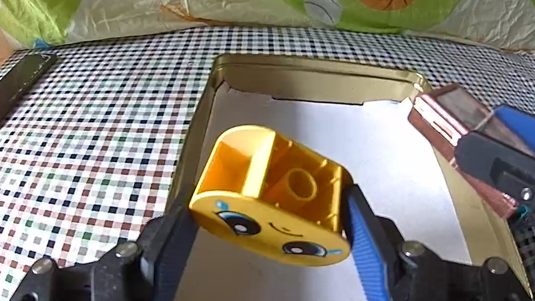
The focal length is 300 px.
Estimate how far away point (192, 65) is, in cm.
34.5
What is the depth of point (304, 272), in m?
0.160
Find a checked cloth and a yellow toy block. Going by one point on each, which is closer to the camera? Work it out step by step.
Checked cloth: pixel (74, 173), depth ≈ 20.7 cm
Yellow toy block: pixel (266, 194), depth ≈ 9.3 cm
Comparison: 9.3 < 20.7
Closer: yellow toy block
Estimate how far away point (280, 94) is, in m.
0.288
